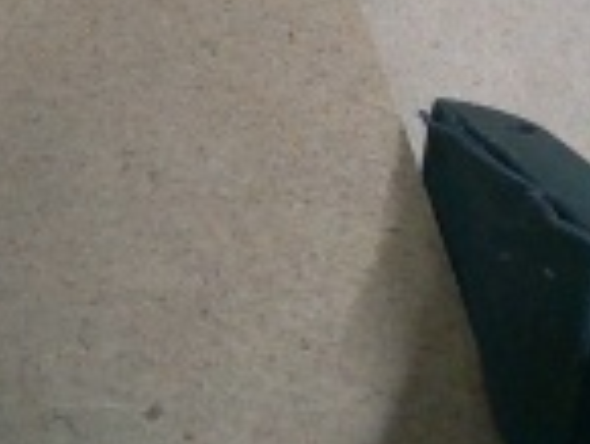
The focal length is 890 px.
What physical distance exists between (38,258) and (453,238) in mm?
42

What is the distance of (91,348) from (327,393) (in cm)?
2.1

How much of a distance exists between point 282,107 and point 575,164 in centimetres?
3.0

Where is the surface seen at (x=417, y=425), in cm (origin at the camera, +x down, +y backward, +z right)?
(1.8, -8.4, 1.0)

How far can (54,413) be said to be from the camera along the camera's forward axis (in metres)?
0.07

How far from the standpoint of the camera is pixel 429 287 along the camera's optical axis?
0.303ft

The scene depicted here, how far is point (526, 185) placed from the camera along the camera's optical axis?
0.09m

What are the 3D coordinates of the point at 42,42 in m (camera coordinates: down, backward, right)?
(-0.020, -0.096, -0.028)

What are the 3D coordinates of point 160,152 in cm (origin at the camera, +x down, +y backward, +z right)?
(-0.7, -9.2, -1.4)

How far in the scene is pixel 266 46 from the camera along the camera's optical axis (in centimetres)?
10.4

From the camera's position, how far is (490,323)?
89 millimetres

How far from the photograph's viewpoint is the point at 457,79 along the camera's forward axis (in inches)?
6.54

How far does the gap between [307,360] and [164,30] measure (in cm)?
4.2

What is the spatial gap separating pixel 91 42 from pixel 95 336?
3.6cm

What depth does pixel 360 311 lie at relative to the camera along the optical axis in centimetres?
8.8

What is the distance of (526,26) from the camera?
0.569 feet

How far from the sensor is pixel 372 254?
0.303 ft
